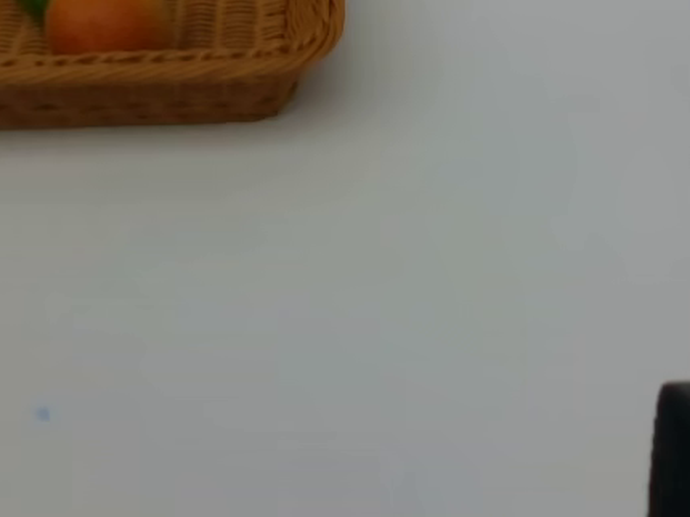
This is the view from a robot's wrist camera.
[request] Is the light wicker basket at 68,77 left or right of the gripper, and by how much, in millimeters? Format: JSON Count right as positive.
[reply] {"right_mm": -97}
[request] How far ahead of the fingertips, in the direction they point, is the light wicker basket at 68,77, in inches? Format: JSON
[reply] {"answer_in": 14.8}
